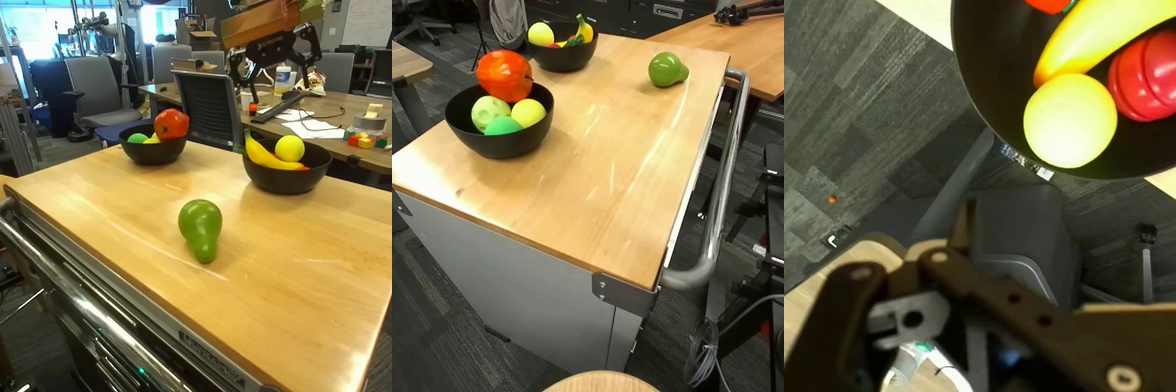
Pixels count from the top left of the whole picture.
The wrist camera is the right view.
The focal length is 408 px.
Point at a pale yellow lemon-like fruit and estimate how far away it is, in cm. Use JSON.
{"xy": [1070, 120], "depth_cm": 26.0}
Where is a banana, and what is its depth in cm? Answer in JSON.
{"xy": [1111, 31], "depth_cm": 24.4}
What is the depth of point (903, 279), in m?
0.11
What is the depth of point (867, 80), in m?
1.32
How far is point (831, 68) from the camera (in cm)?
133.9
